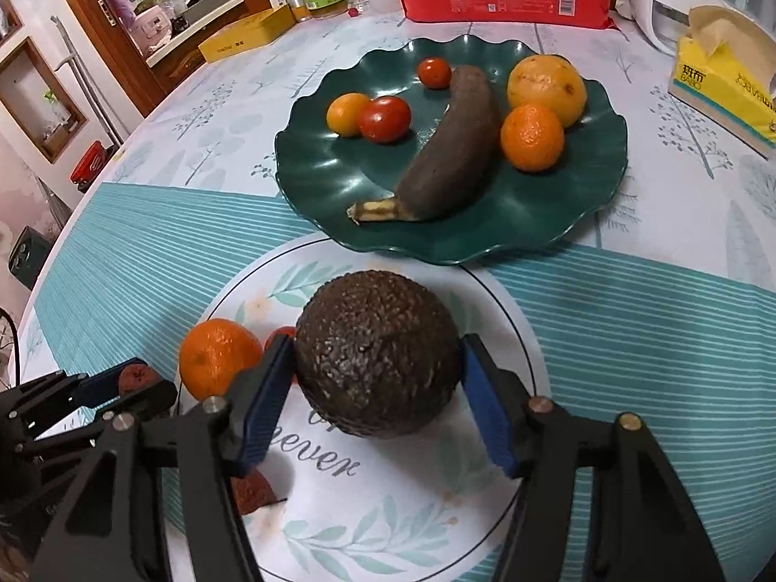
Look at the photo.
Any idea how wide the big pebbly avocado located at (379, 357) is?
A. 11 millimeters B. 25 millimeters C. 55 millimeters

C

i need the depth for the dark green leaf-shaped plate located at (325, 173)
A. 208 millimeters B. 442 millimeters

A

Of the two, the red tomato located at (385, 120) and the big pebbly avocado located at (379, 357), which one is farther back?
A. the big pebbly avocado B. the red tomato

B

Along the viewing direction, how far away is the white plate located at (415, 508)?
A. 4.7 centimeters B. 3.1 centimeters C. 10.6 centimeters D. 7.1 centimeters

C

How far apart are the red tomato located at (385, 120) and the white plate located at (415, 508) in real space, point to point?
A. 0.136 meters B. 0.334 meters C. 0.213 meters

C

